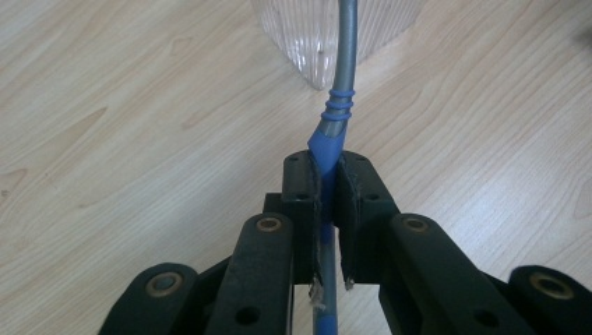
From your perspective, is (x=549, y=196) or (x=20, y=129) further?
(x=20, y=129)

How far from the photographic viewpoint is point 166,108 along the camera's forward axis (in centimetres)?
22.5

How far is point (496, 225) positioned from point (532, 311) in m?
0.168

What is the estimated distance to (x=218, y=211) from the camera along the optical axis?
0.206 m

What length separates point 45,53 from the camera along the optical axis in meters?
0.239

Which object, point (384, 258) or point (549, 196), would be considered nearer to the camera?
point (384, 258)

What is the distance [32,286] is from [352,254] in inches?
9.13

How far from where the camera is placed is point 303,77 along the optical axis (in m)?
0.221

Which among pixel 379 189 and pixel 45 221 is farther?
pixel 45 221

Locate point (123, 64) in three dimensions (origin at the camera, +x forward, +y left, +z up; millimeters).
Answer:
(234, 133, 80)

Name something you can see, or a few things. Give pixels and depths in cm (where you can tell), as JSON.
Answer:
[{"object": "clear container", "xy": [314, 35]}, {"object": "toothbrush", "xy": [342, 105], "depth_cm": 9.5}]

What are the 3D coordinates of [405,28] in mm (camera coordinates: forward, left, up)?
(226, -83, 104)

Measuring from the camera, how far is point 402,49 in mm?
226

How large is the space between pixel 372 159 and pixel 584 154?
0.142 metres

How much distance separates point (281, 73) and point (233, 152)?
0.070m

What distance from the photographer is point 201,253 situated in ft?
0.659

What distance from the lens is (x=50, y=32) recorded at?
0.243 meters

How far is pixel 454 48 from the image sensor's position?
0.224m
